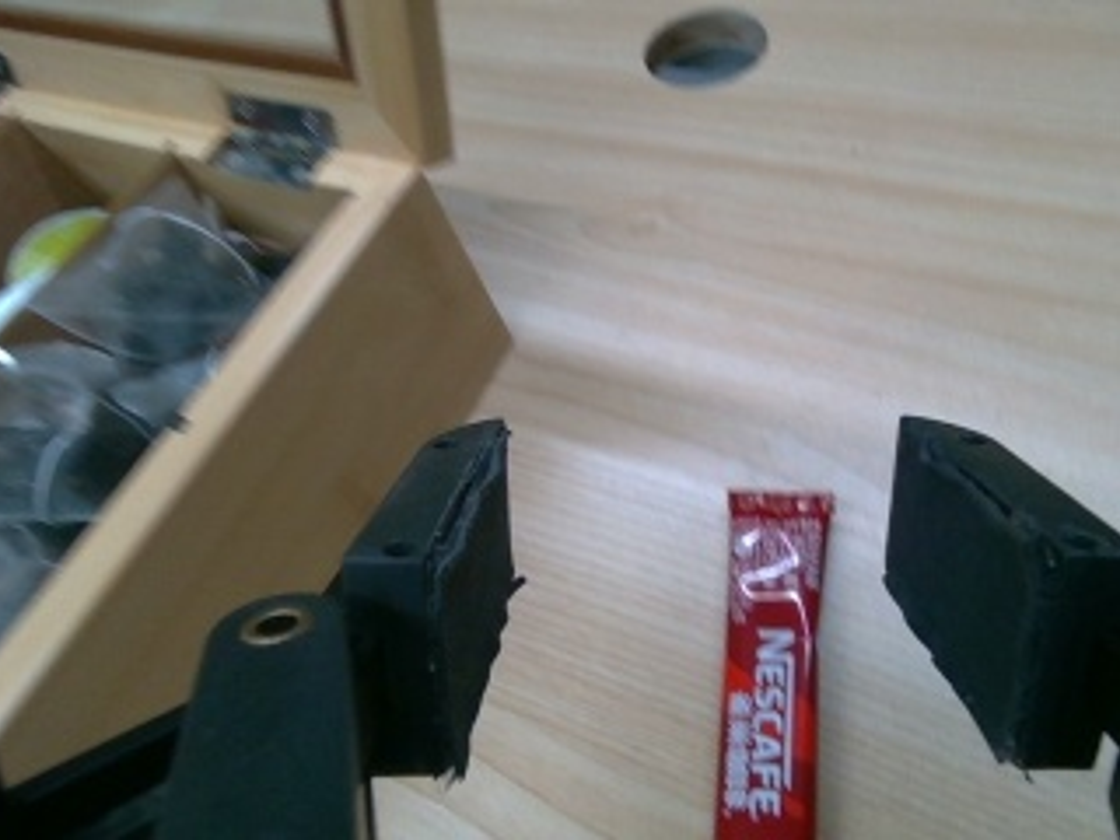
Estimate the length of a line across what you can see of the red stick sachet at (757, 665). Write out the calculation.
Actual span ≈ 2.0 cm
Edge pixels: (726, 664), (813, 668)
Span in pixels = √((813 - 726)² + (668 - 664)²) = 87 px
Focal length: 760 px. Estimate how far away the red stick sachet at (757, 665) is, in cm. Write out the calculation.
Depth = focal length × actual span / span in pixels = 760 × 2.0 / 87 = 17.5 cm
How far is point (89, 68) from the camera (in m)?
0.221
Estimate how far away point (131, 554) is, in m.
0.145
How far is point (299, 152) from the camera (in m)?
0.196
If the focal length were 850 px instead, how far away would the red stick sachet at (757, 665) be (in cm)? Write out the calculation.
Depth = focal length × actual span / span in pixels = 850 × 2.0 / 87 = 19.5 cm
